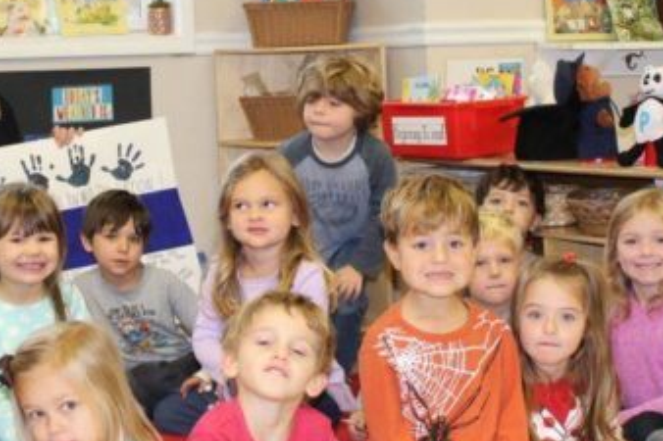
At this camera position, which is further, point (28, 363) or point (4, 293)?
point (4, 293)

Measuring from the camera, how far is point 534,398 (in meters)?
2.92

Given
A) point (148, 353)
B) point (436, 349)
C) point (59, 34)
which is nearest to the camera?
point (436, 349)

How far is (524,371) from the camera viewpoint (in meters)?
2.93

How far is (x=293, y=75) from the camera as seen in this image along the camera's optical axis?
507cm

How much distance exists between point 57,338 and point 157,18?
282 cm

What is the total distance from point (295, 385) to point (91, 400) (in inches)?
15.9

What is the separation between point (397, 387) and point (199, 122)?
2425mm

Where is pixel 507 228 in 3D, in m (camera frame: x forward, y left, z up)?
(3.25, -0.40, -0.02)

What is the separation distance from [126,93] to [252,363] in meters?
2.52

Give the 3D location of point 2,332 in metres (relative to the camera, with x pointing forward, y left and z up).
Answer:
(3.00, 0.70, -0.24)

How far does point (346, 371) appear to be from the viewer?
397 cm

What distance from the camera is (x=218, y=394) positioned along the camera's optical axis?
347 cm

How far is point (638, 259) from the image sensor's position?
321 cm

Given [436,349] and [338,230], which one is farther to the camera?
[338,230]

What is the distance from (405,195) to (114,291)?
3.64ft

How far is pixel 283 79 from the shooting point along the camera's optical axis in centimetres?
506

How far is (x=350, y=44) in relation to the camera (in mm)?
4886

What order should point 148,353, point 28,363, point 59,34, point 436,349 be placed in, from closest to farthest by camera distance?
point 28,363, point 436,349, point 148,353, point 59,34

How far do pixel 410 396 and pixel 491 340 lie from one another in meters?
0.19

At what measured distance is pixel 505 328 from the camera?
9.01 ft

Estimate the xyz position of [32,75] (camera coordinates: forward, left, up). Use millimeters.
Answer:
(4639, 995, 482)

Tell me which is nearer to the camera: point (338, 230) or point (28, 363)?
point (28, 363)
